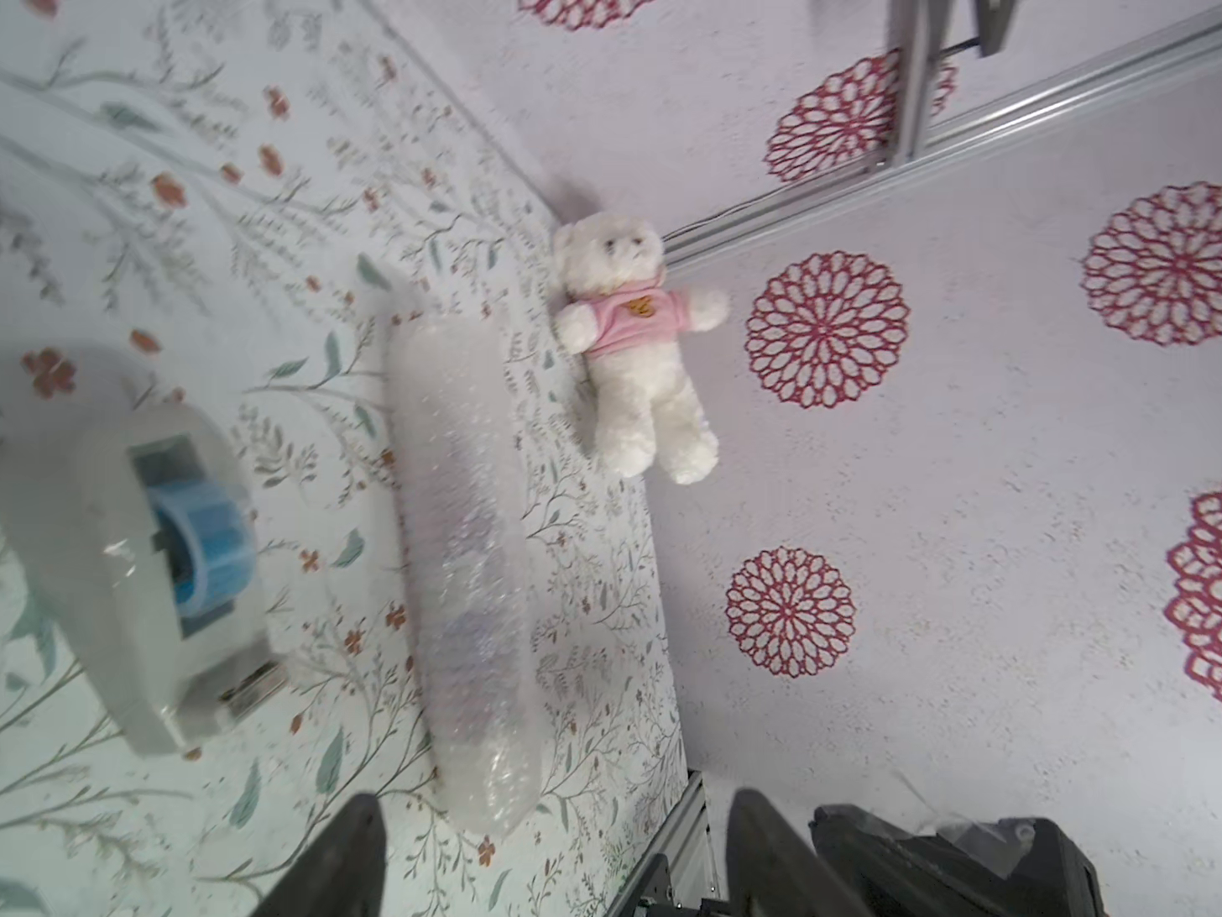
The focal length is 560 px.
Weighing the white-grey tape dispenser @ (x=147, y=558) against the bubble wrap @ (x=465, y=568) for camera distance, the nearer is the white-grey tape dispenser.
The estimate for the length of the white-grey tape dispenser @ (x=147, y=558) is 11 centimeters.
